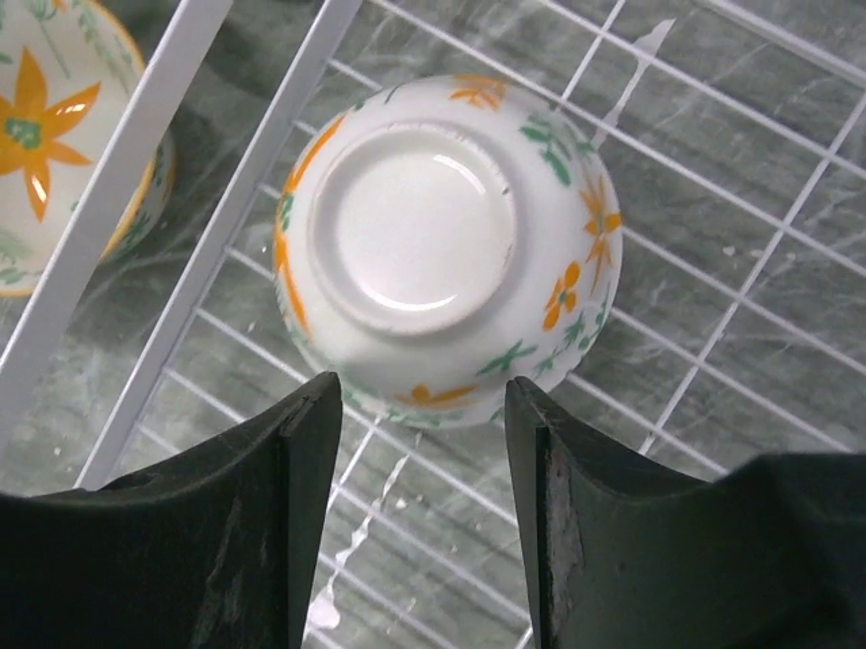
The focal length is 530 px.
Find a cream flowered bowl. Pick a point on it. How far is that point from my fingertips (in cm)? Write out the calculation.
Where the fingertips would meet: pixel (432, 380), depth ~ 14.9 cm
Cream flowered bowl: pixel (449, 233), depth ~ 13.4 cm
Ahead = object depth - fingertip depth = 13.4 - 14.9 = -1.5 cm
Right of the fingertips ~ 0.5 cm
Down from the fingertips ~ -3.9 cm
Straight-line distance = sqrt(ahead**2 + right**2 + down**2) = sqrt((-1.5)**2 + 0.5**2 + (-3.9)**2) = 4.2 cm
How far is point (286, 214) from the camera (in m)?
0.149
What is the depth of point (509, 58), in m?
0.227
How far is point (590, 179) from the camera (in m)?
0.150
